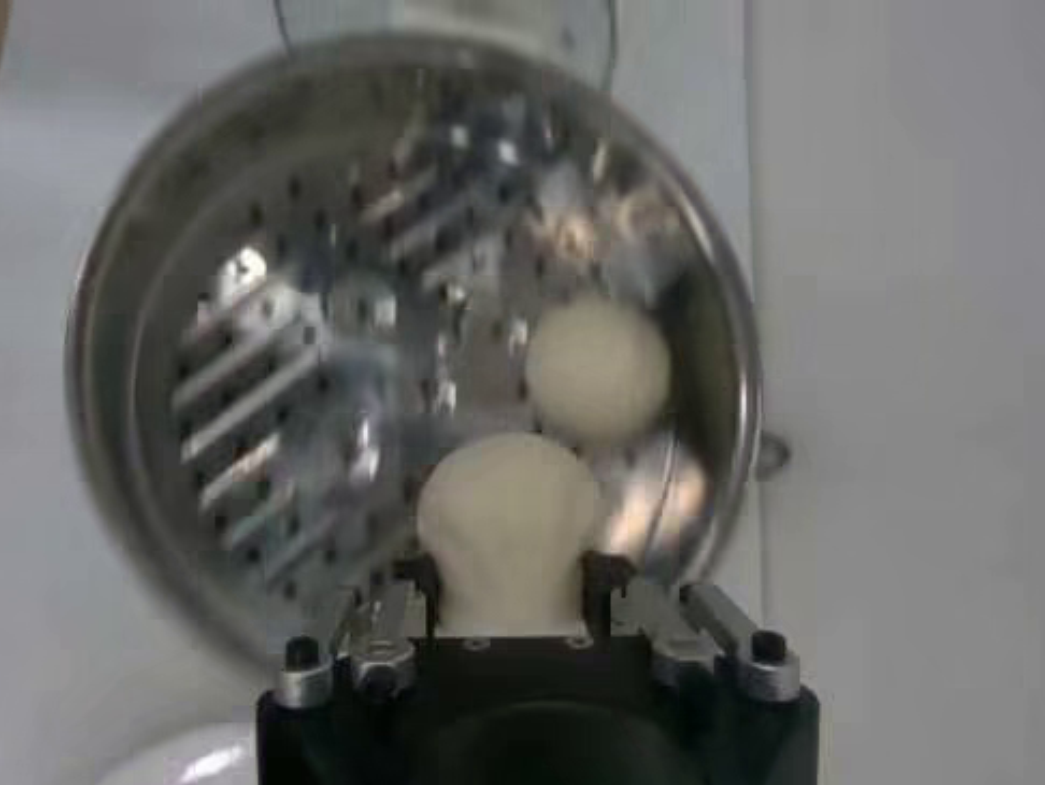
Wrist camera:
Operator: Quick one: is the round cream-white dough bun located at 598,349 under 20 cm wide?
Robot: Yes
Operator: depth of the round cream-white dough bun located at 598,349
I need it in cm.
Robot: 34.1
